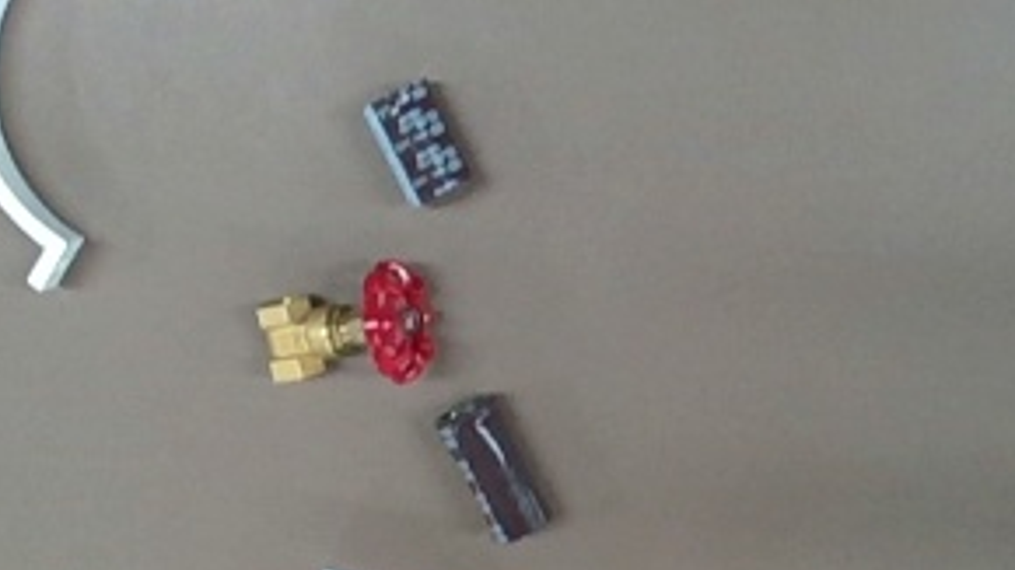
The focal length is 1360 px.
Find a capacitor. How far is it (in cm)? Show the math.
Position in the image: (495, 466)
Opposite edges: (463, 399), (524, 537)
Size in the image = sqrt((524 - 463)^2 + (537 - 399)^2) = 151 px
Actual size: about 6.7 cm
Depth = focal length * actual size / size in the image = 1360 * 6.7 / 151 = 60.3 cm
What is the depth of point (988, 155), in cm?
57.1
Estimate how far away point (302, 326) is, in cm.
58.5
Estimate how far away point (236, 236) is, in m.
0.600
